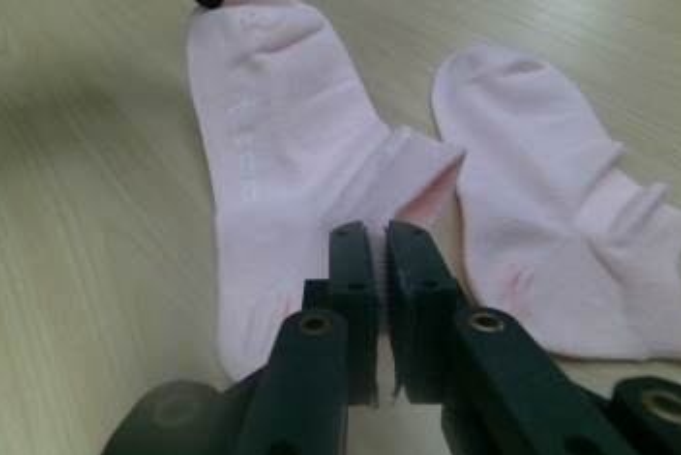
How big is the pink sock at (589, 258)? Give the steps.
Physical span: about 16.3 cm
Endpoints: (434, 91), (680, 357)
Span in the image = sqrt((680 - 434)^2 + (357 - 91)^2) = 362 px
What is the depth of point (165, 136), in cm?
22.7
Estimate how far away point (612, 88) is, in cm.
22.7
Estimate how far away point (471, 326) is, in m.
0.068
